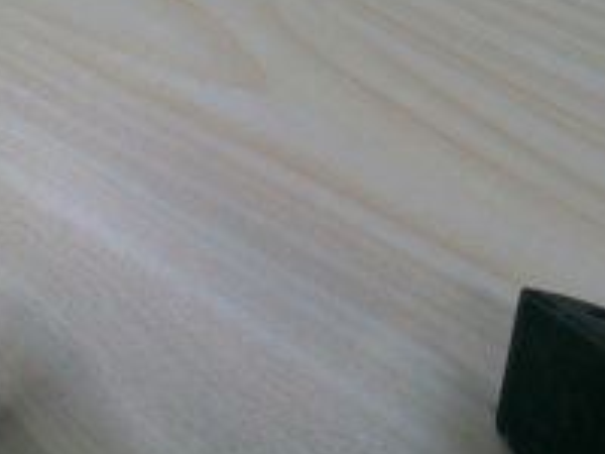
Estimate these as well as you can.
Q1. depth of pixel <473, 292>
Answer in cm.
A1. Estimated at 12.2 centimeters.

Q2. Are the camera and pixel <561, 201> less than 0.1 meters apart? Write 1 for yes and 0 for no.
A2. 0

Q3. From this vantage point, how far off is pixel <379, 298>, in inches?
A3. It's 4.6 inches away.

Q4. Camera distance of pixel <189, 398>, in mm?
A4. The camera is 102 millimeters from pixel <189, 398>.

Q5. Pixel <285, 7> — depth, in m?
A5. Its depth is about 0.155 meters.

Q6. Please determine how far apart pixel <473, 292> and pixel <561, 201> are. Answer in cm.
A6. roughly 2.8 centimeters

